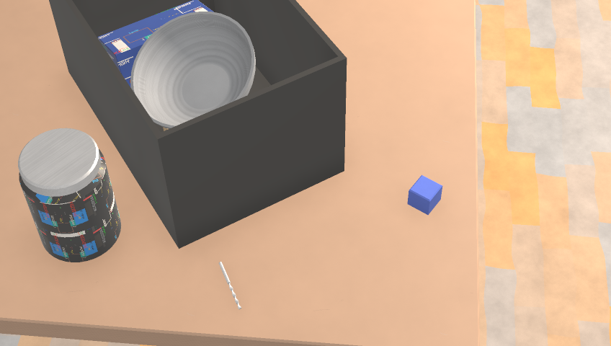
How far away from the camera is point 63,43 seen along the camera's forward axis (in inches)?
45.39

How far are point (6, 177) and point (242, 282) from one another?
297 mm

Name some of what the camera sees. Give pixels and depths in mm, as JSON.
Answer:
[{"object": "bowl", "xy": [193, 67], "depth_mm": 1097}, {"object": "jar", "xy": [69, 194], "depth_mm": 946}]

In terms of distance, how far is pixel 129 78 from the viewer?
110.5cm

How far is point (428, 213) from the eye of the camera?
1.055 metres

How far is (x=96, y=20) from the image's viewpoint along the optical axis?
45.78 inches

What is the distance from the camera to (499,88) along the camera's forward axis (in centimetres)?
231.3

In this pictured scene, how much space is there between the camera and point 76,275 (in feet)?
3.337

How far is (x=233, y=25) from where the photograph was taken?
1.060 meters

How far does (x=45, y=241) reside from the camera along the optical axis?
3.313 feet

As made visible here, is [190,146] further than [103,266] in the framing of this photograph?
No

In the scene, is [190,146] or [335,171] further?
[335,171]

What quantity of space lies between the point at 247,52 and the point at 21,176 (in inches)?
10.49

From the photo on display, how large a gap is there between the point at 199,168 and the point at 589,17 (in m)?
1.734

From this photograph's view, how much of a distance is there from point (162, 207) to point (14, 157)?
20.9cm

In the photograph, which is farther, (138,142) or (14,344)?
(14,344)

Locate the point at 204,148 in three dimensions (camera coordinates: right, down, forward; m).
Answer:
(-0.094, -0.023, 0.949)

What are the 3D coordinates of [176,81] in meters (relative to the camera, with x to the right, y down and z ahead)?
(-0.140, -0.099, 1.095)
